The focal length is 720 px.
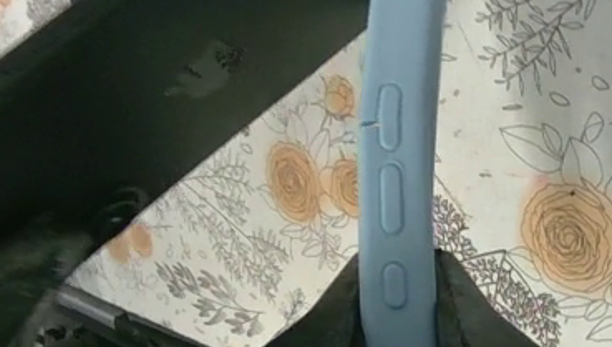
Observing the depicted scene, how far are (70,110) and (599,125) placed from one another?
0.152m

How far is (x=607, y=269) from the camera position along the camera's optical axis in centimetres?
22.6

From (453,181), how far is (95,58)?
156mm

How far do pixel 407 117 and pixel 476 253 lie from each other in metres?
0.160

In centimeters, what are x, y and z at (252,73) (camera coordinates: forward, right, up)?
(18.4, -1.2, 2.5)

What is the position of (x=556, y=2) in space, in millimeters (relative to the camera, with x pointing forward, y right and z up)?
(217, 79, 54)

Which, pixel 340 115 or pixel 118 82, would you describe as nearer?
pixel 118 82

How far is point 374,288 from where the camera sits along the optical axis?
109 mm

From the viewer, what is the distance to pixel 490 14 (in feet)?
0.779

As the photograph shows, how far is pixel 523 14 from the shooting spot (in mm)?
228

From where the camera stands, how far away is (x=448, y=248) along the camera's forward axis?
0.278 m

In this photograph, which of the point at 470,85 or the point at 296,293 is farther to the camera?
the point at 296,293

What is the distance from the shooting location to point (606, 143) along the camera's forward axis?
215 mm

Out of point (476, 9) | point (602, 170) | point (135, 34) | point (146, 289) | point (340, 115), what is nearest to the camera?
point (135, 34)

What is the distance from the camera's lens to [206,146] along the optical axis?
194 mm

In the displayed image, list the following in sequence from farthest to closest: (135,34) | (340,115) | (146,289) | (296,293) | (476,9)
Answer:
(146,289) → (296,293) → (340,115) → (476,9) → (135,34)

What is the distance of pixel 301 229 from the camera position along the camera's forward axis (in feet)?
1.144

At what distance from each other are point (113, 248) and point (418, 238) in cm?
43.7

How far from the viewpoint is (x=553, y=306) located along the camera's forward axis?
24.6 centimetres

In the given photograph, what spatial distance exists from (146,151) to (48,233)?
0.028m

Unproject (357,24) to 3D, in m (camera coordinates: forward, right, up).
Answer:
(0.197, 0.015, 0.041)

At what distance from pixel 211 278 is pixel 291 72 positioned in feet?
0.829

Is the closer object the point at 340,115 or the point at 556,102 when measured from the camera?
the point at 556,102
